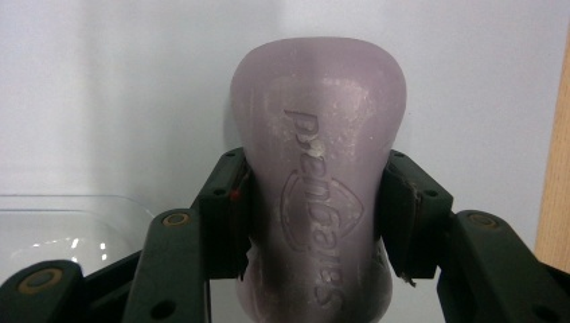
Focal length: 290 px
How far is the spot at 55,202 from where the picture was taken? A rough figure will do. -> I'd estimate 120 mm.
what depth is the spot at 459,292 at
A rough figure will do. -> 65 mm.
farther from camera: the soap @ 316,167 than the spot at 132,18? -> no
